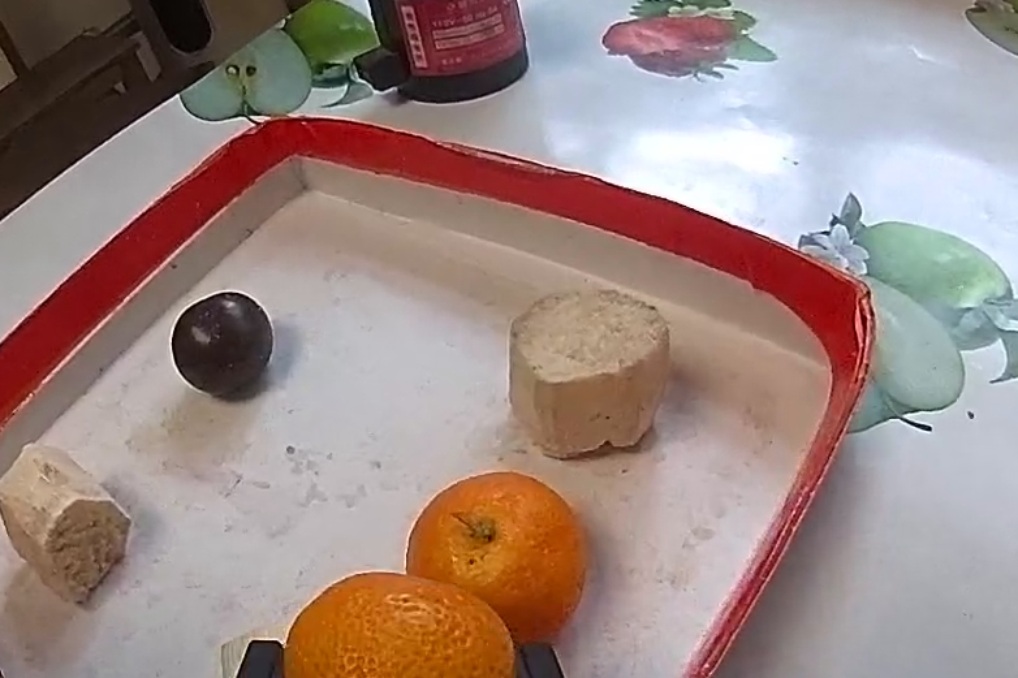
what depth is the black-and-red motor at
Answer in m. 0.266
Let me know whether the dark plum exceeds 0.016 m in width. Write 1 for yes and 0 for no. 1
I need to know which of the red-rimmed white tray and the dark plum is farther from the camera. dark plum
